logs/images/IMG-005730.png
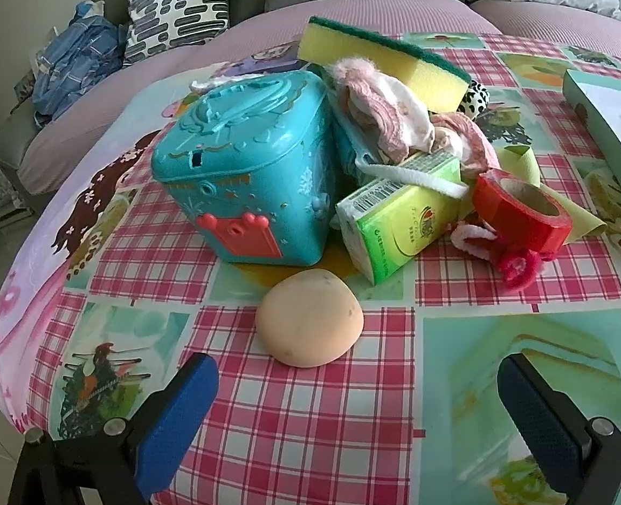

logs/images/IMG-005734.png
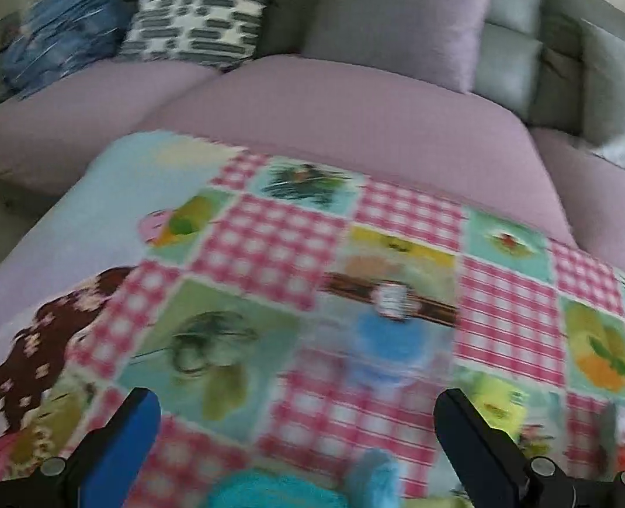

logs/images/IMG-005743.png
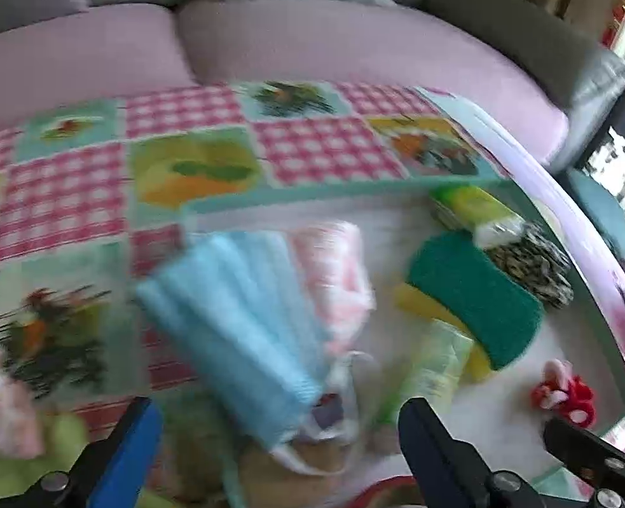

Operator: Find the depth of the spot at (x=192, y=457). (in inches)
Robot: Around 7.0 inches
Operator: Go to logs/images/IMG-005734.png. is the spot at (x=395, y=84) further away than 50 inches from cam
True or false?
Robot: False
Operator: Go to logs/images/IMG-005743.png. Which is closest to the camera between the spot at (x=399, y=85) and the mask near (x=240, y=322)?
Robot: The mask near (x=240, y=322)
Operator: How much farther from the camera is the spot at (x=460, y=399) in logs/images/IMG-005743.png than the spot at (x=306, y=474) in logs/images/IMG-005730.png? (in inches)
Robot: 4.2 inches
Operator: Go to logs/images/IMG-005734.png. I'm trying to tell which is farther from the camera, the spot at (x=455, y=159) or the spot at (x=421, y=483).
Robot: The spot at (x=455, y=159)
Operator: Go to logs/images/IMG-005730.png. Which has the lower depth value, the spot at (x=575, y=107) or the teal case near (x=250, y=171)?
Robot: The teal case near (x=250, y=171)
